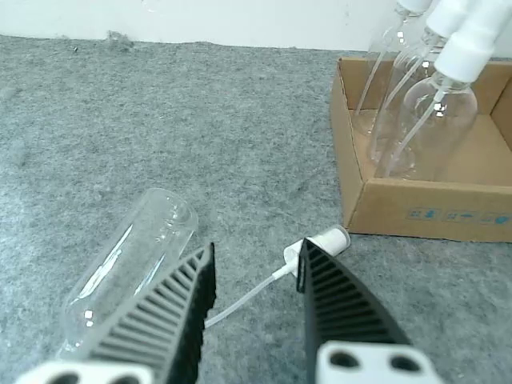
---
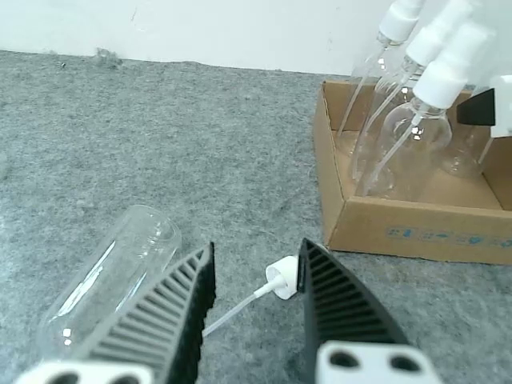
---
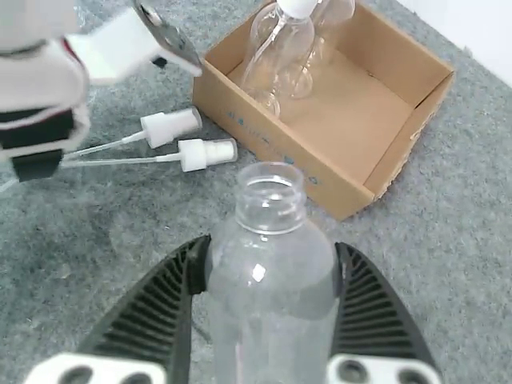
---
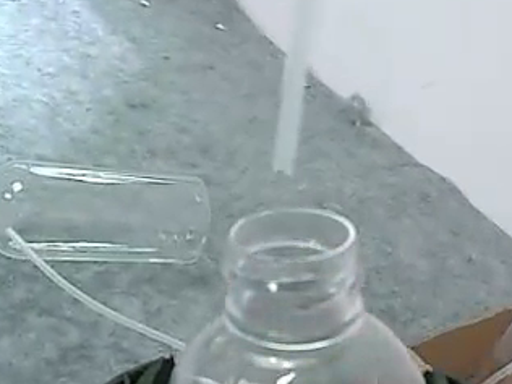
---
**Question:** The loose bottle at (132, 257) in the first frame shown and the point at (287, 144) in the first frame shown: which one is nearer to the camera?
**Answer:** loose bottle at (132, 257) in the first frame shown

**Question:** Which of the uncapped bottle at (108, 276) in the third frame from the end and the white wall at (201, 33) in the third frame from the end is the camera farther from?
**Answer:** white wall

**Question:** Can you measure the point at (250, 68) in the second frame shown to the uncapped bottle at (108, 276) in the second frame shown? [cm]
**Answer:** 33.2

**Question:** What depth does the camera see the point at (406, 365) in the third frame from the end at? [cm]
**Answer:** 7.1

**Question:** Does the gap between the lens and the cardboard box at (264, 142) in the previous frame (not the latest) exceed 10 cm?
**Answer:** yes

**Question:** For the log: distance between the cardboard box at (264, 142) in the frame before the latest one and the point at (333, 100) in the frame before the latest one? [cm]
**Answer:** 10.5

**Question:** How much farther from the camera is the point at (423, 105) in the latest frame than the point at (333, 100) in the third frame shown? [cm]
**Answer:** 25.3

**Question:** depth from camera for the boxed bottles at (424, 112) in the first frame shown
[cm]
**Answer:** 21.7

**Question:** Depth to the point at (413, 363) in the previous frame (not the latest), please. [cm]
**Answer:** 7.8

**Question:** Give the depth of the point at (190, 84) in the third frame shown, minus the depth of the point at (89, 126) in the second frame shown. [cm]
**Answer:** -5.4

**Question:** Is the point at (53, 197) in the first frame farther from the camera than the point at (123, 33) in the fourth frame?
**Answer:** no

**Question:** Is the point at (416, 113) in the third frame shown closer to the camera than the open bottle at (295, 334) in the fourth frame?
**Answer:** no

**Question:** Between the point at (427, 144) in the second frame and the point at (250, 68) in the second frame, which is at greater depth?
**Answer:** point at (250, 68) in the second frame

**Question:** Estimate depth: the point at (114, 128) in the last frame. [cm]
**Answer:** 46.0

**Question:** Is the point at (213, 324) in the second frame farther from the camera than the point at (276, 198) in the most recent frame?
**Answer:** no

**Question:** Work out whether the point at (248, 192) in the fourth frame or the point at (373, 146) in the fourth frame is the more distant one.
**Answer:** point at (373, 146) in the fourth frame

